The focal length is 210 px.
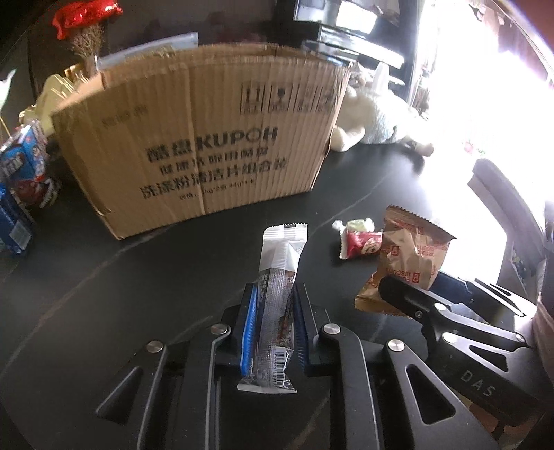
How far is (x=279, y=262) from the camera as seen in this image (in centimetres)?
12.1

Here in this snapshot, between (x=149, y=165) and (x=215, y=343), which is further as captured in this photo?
(x=149, y=165)

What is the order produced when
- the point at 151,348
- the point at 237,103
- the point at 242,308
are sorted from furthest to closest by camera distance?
the point at 237,103
the point at 242,308
the point at 151,348

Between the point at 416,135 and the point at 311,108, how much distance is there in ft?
1.356

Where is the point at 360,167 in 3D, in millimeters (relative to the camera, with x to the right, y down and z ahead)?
(137, -108, 304)

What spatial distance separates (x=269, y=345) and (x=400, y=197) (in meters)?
0.285

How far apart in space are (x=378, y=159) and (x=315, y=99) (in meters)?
0.247

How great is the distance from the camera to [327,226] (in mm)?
224

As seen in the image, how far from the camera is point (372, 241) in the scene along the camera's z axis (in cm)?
19.4

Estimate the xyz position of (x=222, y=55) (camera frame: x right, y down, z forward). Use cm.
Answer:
(-6.2, -21.6, 18.2)

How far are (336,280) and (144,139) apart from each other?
195 mm

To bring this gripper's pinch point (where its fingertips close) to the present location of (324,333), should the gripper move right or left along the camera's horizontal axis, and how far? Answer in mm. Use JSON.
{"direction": "right", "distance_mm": 20}

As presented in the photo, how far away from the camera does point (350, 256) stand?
0.192m

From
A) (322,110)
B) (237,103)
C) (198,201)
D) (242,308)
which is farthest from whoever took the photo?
(198,201)

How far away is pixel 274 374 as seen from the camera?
92mm

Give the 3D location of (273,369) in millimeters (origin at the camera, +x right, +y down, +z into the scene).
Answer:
(-1, 68, 93)

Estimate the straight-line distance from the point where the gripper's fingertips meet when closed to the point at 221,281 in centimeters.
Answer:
6.3

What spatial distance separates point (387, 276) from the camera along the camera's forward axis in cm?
12.3

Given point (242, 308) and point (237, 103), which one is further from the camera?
point (237, 103)

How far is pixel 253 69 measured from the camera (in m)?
0.106

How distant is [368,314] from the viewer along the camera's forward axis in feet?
0.557

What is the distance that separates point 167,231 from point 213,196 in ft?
0.197

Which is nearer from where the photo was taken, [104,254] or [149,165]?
[149,165]

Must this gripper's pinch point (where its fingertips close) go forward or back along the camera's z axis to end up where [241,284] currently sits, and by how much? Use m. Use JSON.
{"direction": "forward", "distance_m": 0.045}

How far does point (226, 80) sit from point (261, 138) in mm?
59

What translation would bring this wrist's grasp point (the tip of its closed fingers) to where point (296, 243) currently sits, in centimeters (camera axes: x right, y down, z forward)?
(1.4, -3.0, -0.2)

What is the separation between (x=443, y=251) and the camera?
0.393ft
